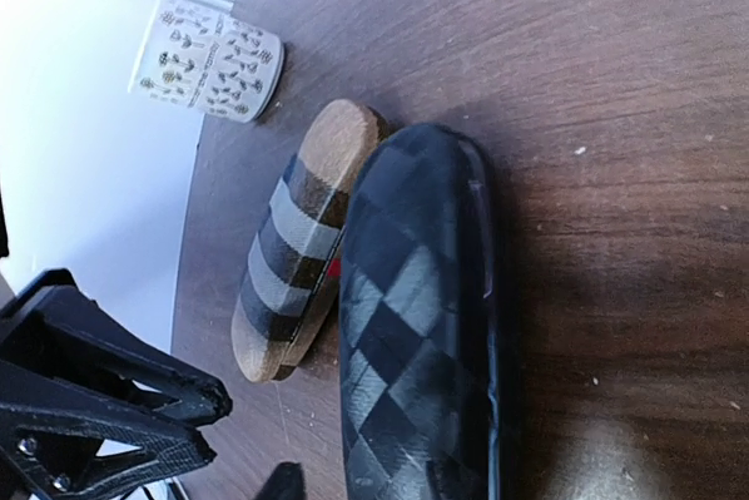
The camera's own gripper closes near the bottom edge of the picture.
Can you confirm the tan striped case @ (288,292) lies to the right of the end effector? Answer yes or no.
No.
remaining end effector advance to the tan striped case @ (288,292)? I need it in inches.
4.2
